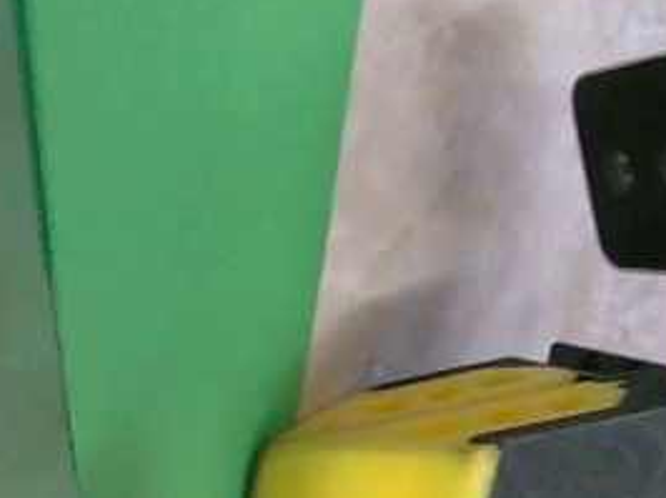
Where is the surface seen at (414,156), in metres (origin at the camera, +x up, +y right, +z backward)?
(0.019, 0.016, -0.201)

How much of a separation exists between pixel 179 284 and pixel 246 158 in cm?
2.1

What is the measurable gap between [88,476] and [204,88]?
5.1cm

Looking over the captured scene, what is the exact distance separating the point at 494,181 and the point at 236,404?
0.383 feet

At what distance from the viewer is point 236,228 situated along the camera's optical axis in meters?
0.138

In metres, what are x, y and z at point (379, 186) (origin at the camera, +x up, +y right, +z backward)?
(0.012, 0.008, -0.189)

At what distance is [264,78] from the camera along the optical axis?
5.44 inches

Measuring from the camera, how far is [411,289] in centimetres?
21.2

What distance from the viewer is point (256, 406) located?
0.511 ft

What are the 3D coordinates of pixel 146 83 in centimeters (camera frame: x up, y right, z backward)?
(1.9, -2.2, -11.5)

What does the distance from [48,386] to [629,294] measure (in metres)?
0.326

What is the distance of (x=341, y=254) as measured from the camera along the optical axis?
180 mm

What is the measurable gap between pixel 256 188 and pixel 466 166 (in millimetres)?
95

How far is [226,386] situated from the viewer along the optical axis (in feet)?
0.474

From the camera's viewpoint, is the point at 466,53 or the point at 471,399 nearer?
the point at 471,399

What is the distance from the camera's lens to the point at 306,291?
0.165 meters

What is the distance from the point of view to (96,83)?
0.353ft

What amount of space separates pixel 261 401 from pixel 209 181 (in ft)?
0.140

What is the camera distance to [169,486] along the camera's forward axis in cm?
13.3
